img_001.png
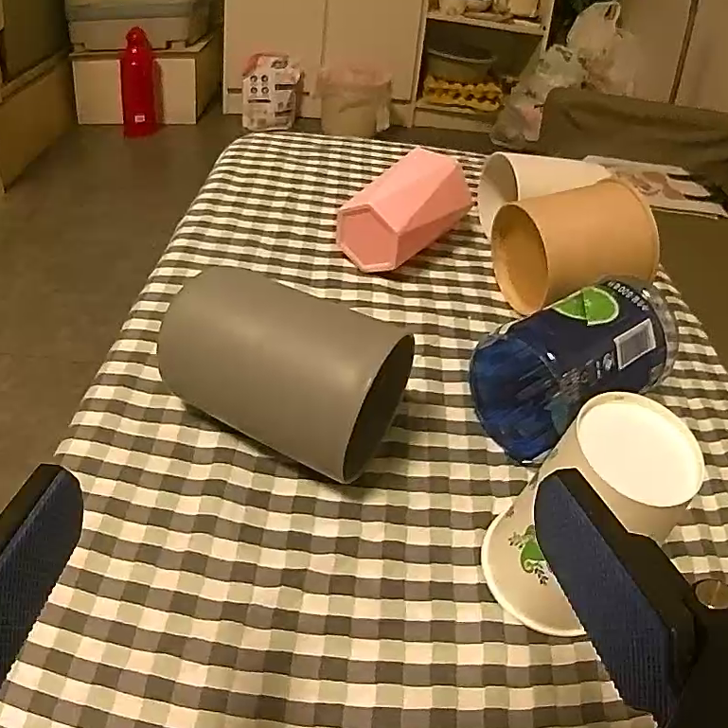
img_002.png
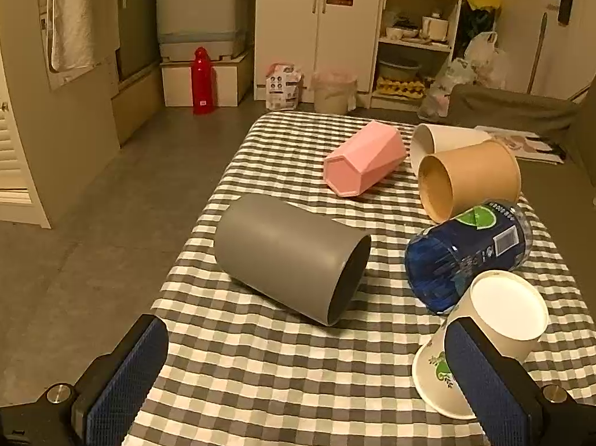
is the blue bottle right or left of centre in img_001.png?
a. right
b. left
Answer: a. right
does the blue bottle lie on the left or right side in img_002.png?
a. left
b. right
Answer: b. right
